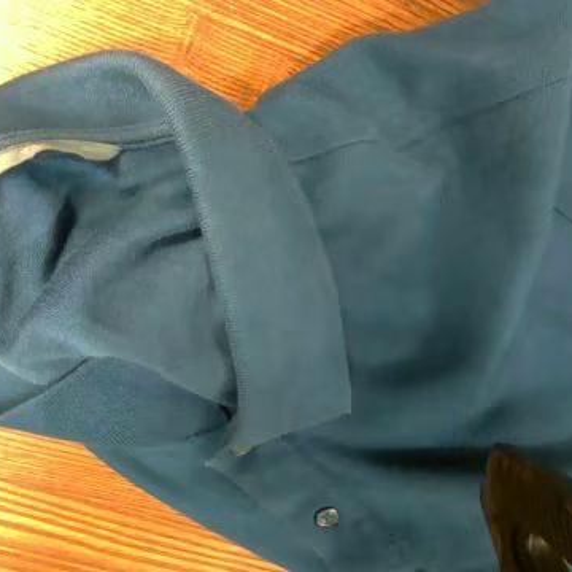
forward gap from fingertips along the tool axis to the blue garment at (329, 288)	12.6 cm.
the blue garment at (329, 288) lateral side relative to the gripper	Right.
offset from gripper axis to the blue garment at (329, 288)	Right: 4.0 cm / down: 2.5 cm.
